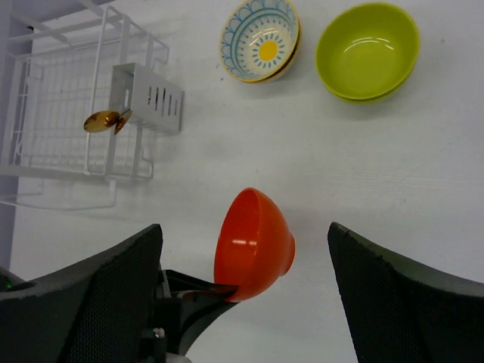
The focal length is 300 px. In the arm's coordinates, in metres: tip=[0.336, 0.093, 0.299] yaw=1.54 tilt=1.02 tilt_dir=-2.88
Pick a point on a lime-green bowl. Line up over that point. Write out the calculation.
Lime-green bowl: at (367, 52)
Going straight down, the gripper lands at: (336, 213)
Offset right in the picture ≈ 0.048 m
Offset up in the picture ≈ 0.207 m
Picture right, in the arm's axes = (cos(yaw), sin(yaw)) = (cos(1.54), sin(1.54)) = (0.031, 1.000)
Picture up, in the arm's axes = (-sin(yaw), cos(yaw)) = (-1.000, 0.031)
Move = offset right × picture right + offset up × picture up = 0.048 × (0.031, 1.000) + 0.207 × (-1.000, 0.031) = (-0.206, 0.054) m
New position = tip + move = (0.336, 0.093) + (-0.206, 0.054) = (0.130, 0.147) m
Length of the move = √((-0.206)² + 0.054²) = 0.213 m
Lined up before the move (within 0.02 m)? 0.213 ≥ 0.02, so no
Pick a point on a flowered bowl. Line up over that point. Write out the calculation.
Flowered bowl: at (261, 32)
Going straight down, the gripper lands at: (336, 213)
Offset right in the picture ≈ -0.102 m
Offset up in the picture ≈ 0.275 m
Picture right, in the arm's axes = (cos(yaw), sin(yaw)) = (cos(1.54), sin(1.54)) = (0.031, 1.000)
Picture up, in the arm's axes = (-sin(yaw), cos(yaw)) = (-1.000, 0.031)
Move = offset right × picture right + offset up × picture up = -0.102 × (0.031, 1.000) + 0.275 × (-1.000, 0.031) = (-0.278, -0.093) m
New position = tip + move = (0.336, 0.093) + (-0.278, -0.093) = (0.058, 0.000) m
Length of the move = √((-0.278)² + (-0.093)²) = 0.293 m
Lined up before the move (within 0.02 m)? 0.293 ≥ 0.02, so no
